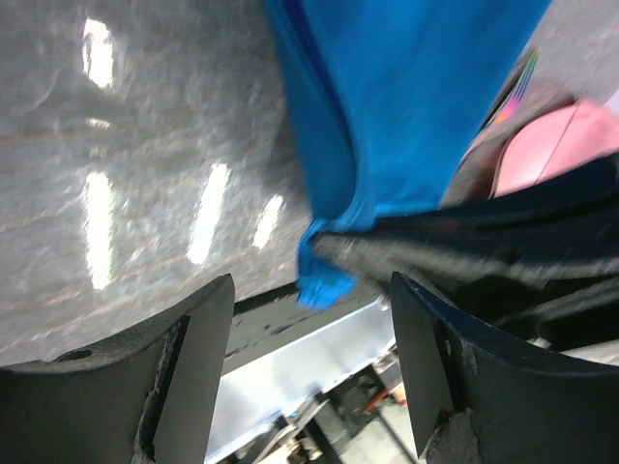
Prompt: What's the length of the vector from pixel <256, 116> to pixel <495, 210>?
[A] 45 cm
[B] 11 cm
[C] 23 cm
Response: [B]

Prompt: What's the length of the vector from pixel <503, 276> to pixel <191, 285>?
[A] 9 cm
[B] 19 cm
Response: [B]

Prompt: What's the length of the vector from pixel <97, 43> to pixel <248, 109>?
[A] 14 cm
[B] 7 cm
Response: [B]

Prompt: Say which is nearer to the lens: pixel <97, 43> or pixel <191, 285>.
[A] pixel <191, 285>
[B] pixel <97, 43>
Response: [B]

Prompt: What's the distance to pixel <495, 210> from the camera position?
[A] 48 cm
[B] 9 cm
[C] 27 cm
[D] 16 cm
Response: [D]

